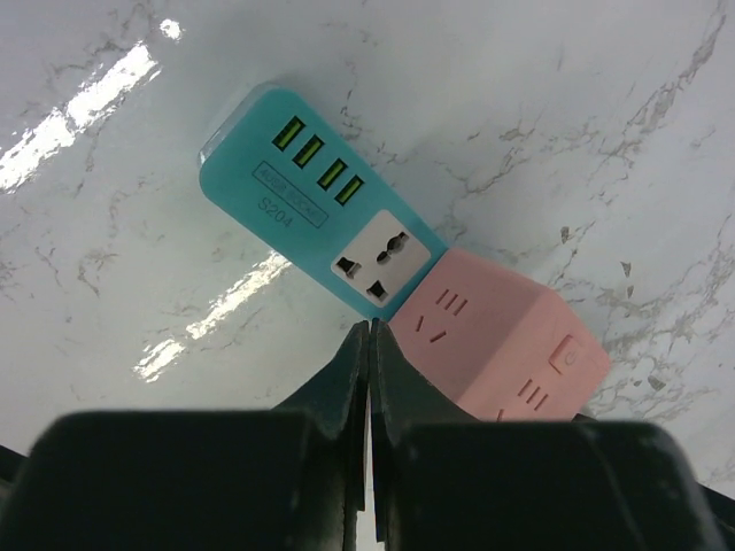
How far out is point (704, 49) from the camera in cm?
23.8

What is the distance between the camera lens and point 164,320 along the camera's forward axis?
203 millimetres

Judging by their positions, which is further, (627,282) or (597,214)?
(627,282)

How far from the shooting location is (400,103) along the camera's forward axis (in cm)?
19.8

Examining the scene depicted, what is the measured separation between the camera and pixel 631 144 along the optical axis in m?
0.248

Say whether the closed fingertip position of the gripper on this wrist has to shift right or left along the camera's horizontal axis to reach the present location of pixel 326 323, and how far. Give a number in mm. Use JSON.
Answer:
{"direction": "left", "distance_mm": 23}

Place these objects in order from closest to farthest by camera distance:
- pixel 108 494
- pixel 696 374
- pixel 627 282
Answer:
pixel 108 494 < pixel 627 282 < pixel 696 374

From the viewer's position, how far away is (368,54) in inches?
7.27

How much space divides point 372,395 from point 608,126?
221 millimetres

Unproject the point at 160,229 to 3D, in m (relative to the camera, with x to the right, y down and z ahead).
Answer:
(-0.089, -0.020, 0.186)

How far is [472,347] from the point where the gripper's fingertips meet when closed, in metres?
0.037

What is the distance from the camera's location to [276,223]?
0.555 ft

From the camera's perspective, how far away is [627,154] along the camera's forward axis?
250 millimetres

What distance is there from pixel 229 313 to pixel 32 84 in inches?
4.47

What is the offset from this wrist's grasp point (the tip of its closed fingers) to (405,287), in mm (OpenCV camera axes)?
(16, -14, 51)

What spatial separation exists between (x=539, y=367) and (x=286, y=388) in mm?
136

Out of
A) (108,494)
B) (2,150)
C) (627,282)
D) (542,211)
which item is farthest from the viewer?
(627,282)

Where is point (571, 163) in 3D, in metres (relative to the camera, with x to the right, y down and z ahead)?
(0.106, -0.061, 0.241)

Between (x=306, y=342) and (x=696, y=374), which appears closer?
(x=306, y=342)

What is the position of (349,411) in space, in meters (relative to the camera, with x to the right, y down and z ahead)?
(-0.004, 0.024, 0.079)

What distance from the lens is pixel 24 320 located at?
0.602 feet

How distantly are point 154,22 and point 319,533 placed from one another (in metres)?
0.176

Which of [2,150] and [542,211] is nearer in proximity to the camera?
[2,150]

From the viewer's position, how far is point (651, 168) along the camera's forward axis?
260 millimetres

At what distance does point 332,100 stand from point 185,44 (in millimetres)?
58

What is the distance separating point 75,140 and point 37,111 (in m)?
0.014

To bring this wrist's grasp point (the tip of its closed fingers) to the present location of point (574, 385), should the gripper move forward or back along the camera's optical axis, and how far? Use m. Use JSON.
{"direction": "forward", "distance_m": 0.021}
